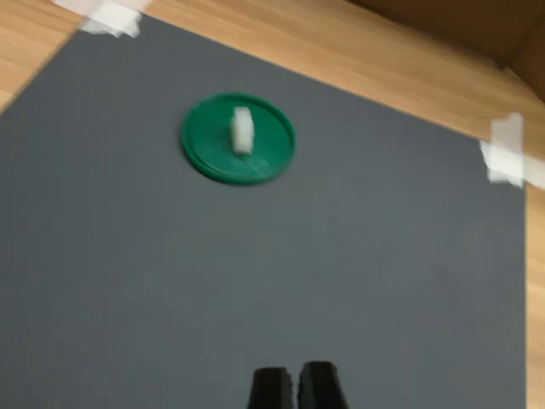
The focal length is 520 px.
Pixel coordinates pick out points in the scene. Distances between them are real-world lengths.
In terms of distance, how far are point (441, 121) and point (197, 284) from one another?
0.904 ft

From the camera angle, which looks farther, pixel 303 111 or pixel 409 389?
pixel 303 111

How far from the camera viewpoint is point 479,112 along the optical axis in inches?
19.28

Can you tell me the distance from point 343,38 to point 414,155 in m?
0.149

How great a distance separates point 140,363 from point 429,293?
0.198 meters

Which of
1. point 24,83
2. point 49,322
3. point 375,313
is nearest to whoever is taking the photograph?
point 49,322

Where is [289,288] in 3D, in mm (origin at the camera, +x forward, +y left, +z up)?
(340, -11, -54)

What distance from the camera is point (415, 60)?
1.682 feet

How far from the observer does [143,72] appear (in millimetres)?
422

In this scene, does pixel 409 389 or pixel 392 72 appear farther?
pixel 392 72

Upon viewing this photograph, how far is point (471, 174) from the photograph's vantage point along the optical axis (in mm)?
438

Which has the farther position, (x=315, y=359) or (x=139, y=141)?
(x=139, y=141)

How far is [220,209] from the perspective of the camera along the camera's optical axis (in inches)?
14.31

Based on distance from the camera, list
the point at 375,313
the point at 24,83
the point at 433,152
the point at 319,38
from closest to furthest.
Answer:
1. the point at 375,313
2. the point at 24,83
3. the point at 433,152
4. the point at 319,38

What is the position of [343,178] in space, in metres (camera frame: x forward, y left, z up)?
(0.405, -0.055, 0.021)

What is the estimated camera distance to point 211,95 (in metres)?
0.423

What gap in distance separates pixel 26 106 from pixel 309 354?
0.264 m

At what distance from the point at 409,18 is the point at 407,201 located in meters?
0.235

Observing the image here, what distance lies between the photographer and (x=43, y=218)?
33.0 centimetres

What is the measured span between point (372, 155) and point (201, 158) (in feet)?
0.465

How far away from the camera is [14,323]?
0.951 ft

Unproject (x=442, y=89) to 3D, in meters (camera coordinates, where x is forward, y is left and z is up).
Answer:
(0.496, -0.160, 0.110)

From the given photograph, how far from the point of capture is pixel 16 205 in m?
0.330
